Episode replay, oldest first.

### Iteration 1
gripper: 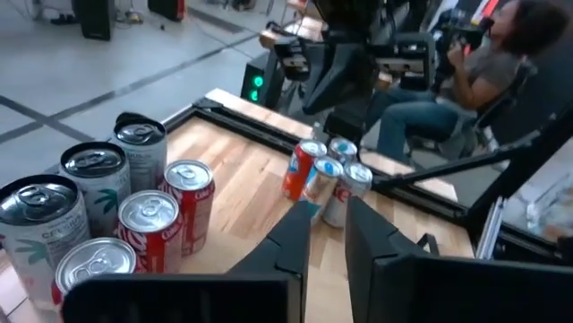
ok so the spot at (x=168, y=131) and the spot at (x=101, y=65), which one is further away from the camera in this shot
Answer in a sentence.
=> The spot at (x=101, y=65) is more distant.
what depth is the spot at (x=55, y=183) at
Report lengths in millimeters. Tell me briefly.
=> 244 millimeters from the camera.
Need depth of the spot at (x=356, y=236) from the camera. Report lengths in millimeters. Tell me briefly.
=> About 82 millimeters.
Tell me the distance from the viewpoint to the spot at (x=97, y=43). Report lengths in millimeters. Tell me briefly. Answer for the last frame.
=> Approximately 2999 millimeters.

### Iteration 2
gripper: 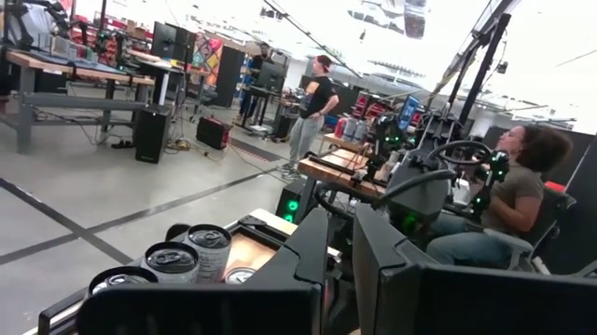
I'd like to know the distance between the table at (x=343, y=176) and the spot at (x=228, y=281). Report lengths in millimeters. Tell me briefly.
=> Roughly 1477 millimeters in a straight line.
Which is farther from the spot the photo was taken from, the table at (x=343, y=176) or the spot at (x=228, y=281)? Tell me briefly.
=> The table at (x=343, y=176).
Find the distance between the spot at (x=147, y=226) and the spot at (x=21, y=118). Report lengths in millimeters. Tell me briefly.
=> Roughly 1816 millimeters in a straight line.

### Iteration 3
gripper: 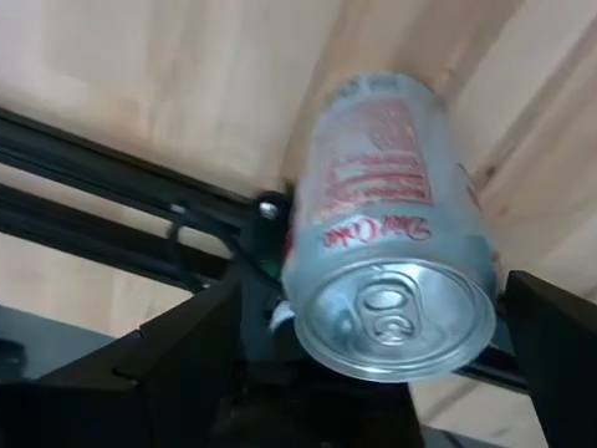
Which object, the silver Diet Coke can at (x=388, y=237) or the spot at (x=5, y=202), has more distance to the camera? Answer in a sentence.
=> The more distant is the spot at (x=5, y=202).
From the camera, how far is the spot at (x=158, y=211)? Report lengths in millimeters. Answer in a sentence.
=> That's 235 millimeters.
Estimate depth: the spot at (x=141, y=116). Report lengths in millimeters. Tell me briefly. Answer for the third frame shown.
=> Close to 216 millimeters.
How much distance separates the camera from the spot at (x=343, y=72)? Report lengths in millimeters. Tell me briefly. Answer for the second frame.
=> About 5067 millimeters from the camera.

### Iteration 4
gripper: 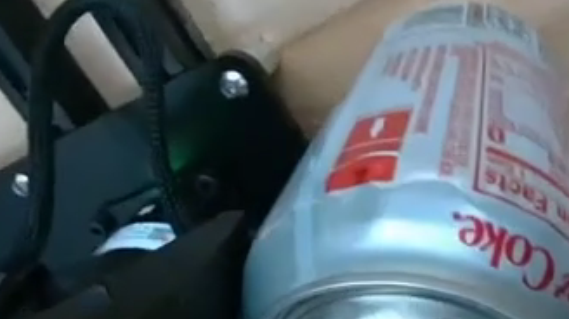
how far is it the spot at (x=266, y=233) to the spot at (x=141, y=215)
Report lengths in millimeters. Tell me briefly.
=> Approximately 124 millimeters.
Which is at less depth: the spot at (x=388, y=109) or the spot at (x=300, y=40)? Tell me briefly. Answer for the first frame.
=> The spot at (x=300, y=40).

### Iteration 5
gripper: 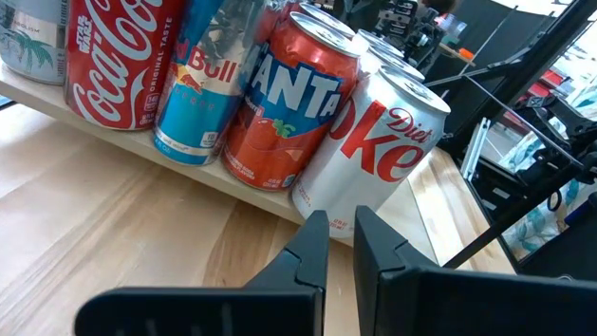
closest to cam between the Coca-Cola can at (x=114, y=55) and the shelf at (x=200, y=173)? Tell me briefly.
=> The Coca-Cola can, it seems.
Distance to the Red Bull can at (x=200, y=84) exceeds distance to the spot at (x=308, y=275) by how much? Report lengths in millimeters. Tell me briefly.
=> Around 136 millimeters deeper.
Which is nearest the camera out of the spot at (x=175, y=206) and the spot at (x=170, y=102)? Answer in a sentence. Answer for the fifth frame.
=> The spot at (x=170, y=102) is the nearer one.
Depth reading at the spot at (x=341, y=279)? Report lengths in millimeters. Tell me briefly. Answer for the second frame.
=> About 362 millimeters.
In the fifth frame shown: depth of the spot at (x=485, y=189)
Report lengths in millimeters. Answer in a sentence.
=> I'd estimate 777 millimeters.
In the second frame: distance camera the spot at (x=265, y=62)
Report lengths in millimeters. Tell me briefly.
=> Close to 5222 millimeters.
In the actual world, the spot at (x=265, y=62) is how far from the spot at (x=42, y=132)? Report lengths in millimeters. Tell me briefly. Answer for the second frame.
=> Around 3286 millimeters.
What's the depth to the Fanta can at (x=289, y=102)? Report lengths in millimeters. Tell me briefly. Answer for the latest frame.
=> About 206 millimeters.
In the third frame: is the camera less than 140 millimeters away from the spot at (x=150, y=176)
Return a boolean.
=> False
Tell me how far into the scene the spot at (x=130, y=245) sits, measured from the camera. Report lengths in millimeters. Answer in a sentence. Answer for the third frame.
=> The depth is 256 millimeters.
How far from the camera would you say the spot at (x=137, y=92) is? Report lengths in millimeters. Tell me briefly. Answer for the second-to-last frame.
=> Maybe 219 millimeters.
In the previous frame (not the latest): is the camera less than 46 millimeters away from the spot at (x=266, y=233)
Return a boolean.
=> False
